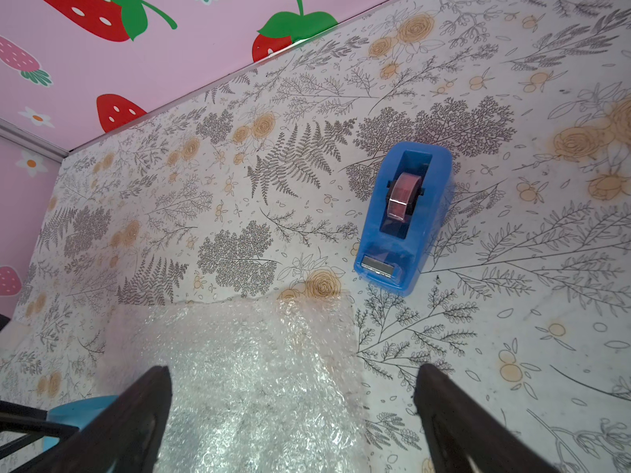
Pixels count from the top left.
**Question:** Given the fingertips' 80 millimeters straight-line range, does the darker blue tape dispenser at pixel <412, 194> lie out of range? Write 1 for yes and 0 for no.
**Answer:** 1

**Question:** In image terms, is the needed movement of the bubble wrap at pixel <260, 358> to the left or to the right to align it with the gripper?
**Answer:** right

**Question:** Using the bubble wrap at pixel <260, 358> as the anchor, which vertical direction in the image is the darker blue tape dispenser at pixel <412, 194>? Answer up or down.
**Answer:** up

